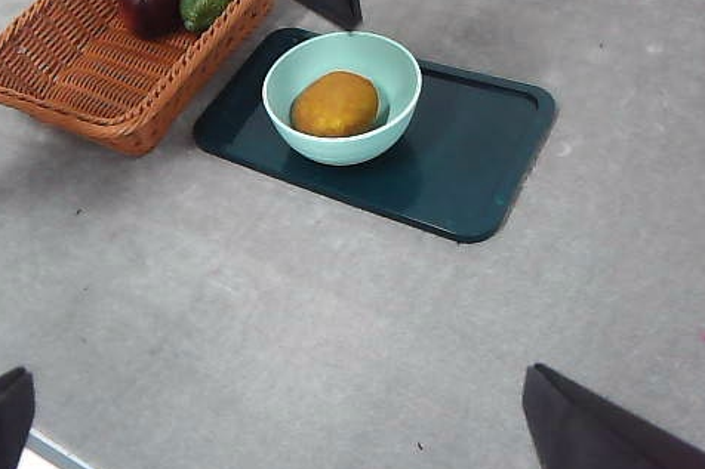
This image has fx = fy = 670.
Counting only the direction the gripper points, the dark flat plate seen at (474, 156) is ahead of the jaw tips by 39.6cm.
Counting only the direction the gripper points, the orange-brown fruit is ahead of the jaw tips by 40.7cm.
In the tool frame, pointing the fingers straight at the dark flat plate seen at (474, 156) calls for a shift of 15.1cm right and 6.3cm down.
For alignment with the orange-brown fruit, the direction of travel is right.
